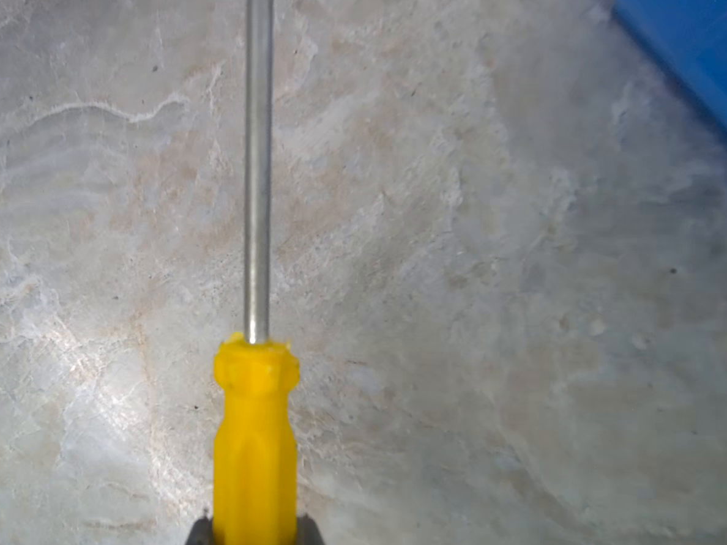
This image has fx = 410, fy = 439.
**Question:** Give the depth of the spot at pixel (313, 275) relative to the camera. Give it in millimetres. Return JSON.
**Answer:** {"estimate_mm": 178}

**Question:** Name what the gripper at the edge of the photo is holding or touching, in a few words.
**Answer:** A screwdriver's yellow handle

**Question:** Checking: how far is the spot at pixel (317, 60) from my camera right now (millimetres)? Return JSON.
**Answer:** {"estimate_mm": 188}

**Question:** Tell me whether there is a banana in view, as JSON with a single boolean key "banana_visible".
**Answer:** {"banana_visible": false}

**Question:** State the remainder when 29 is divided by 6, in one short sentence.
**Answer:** The remainder is 5.

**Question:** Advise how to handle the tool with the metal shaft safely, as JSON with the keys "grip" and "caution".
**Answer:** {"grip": "Hold it firmly by the handle", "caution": "Keep the tip pointed away from people"}

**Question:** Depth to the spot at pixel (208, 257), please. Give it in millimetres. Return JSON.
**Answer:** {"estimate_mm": 171}

